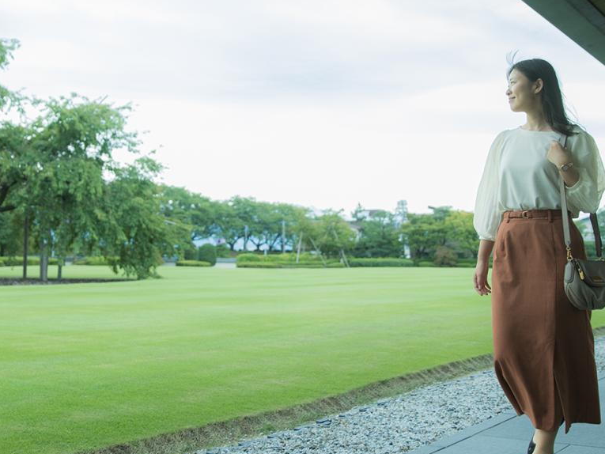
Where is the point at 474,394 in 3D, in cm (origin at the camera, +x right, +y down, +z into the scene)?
(125, 121, 562)

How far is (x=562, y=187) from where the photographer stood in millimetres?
2974

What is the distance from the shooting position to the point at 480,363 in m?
7.40

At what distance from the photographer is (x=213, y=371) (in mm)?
6564

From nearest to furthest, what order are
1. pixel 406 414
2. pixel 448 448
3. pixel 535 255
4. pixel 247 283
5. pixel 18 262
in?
pixel 535 255 < pixel 448 448 < pixel 406 414 < pixel 247 283 < pixel 18 262

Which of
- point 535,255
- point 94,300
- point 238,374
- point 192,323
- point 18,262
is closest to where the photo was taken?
point 535,255

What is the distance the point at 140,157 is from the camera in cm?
2746

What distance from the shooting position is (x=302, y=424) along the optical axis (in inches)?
183

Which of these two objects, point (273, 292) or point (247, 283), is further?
point (247, 283)

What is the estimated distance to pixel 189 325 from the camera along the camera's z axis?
10492 millimetres

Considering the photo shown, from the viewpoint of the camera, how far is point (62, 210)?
25.1 metres

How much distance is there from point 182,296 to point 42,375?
10739 mm

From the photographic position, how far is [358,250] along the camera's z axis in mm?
72043

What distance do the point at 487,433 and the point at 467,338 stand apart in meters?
5.28

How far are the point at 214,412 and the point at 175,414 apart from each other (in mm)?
257

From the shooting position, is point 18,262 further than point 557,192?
Yes

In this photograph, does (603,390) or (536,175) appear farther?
(603,390)

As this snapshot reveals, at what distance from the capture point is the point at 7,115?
85.4ft

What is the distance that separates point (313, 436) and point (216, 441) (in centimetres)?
54

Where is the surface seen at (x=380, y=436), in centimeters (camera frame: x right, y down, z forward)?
(42, 115, 425)

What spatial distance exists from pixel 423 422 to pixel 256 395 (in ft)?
4.53

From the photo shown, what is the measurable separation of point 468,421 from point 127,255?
23.3 m

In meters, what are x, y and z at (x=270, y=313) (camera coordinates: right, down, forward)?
(-0.56, 1.43, 12.53)
